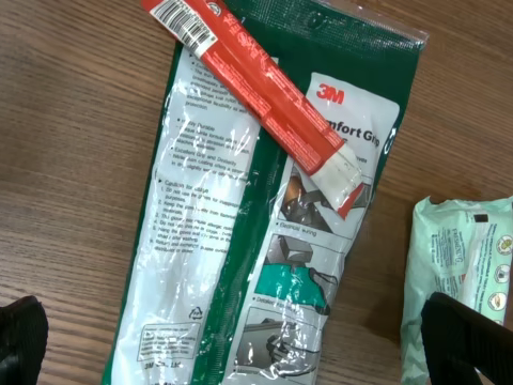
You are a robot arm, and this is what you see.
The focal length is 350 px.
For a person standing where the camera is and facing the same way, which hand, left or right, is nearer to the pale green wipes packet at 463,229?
Right

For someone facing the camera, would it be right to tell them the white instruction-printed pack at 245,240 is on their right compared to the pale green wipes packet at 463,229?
Yes

